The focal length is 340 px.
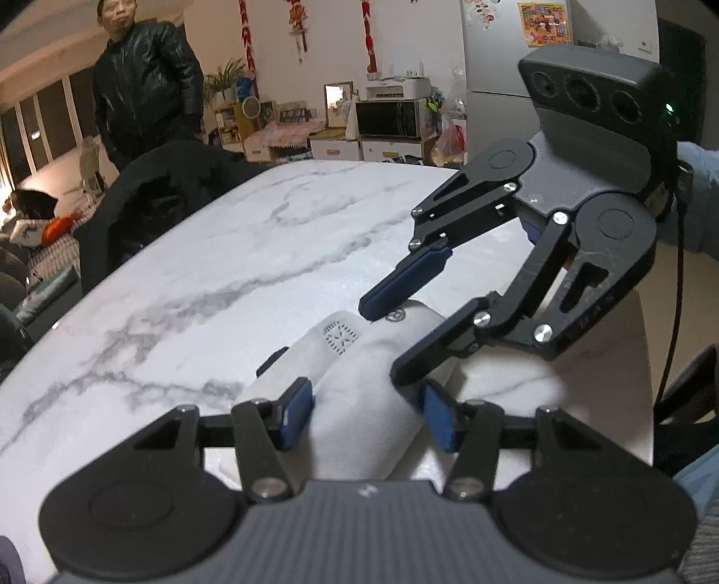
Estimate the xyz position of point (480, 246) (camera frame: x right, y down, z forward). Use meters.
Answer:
(0.113, -0.066, 0.329)

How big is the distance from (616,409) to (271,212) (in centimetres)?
45.5

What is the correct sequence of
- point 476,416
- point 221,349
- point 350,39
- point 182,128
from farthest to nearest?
point 350,39
point 182,128
point 221,349
point 476,416

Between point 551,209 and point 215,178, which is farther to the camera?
point 215,178

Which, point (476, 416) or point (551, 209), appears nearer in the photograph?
point (476, 416)

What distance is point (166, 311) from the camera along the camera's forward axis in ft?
0.979

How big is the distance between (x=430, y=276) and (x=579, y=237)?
9.2 centimetres

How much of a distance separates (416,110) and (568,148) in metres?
2.078

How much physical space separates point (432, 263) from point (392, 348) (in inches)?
2.27

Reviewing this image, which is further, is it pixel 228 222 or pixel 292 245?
pixel 228 222

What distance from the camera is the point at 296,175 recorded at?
0.561 meters

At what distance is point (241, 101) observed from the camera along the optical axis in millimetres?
2625

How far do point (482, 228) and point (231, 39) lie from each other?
11.979ft

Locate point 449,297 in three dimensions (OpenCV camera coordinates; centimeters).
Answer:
(6.5, -1.0, 27.3)

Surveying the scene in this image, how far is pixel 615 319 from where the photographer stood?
23.2 cm

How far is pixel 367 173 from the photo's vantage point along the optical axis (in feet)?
1.729

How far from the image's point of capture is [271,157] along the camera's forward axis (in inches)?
108.05

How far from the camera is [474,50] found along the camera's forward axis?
1.293 meters

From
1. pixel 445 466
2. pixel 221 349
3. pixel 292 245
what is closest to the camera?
pixel 445 466

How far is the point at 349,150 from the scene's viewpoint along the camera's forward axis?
229.7 cm

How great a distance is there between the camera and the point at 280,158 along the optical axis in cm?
275.7

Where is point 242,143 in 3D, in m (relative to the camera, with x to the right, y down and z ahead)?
(-1.260, -1.634, 2.832)

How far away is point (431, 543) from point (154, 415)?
23.9 cm
